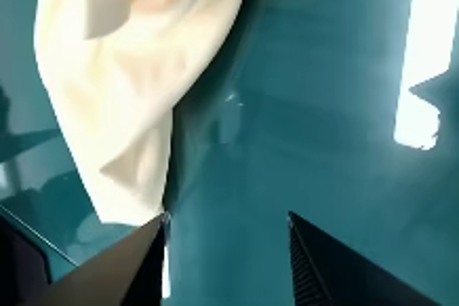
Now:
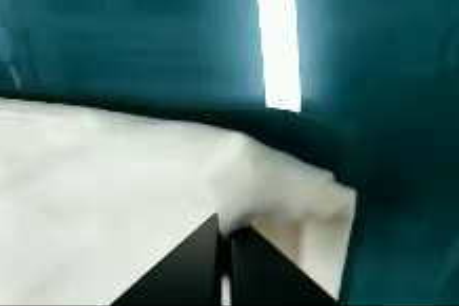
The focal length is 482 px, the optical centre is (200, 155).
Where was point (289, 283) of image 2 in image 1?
on the gripper
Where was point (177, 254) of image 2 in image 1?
on the gripper
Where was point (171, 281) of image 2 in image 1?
on the gripper
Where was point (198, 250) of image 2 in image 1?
on the gripper
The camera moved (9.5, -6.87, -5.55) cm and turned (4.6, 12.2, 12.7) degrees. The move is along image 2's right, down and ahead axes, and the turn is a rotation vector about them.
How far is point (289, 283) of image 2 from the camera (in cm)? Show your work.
Same point in image 1: it moves with the camera, so can't triangulate
Depth ≈ 11.2 cm
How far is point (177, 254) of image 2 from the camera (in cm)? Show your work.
Same point in image 1: it moves with the camera, so can't triangulate
Depth ≈ 13.1 cm
